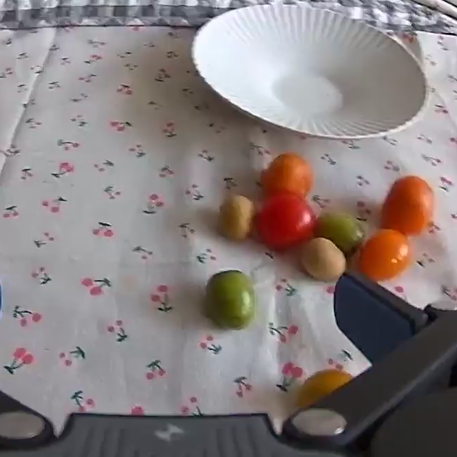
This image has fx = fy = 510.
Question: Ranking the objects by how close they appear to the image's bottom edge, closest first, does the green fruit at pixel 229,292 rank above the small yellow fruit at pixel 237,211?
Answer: yes

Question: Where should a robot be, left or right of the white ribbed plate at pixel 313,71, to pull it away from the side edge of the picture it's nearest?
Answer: left

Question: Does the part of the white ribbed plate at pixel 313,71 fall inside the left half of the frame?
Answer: no

